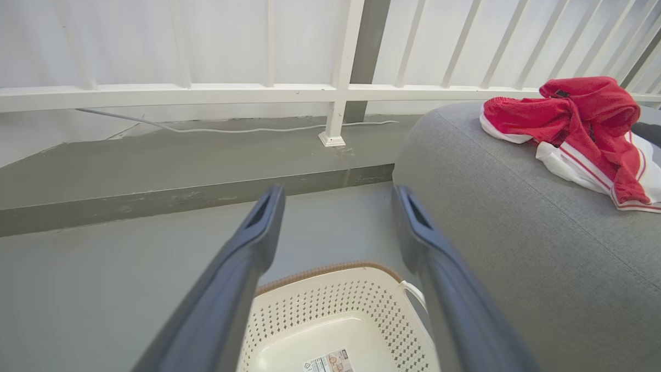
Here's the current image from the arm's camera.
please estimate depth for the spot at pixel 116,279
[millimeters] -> 522 millimeters
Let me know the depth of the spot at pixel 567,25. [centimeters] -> 96.7 centimeters
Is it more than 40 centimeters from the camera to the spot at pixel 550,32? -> yes
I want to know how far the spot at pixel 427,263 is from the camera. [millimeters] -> 78 millimeters
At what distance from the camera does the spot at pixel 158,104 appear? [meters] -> 0.612 meters
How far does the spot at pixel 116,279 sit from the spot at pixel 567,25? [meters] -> 1.629 meters
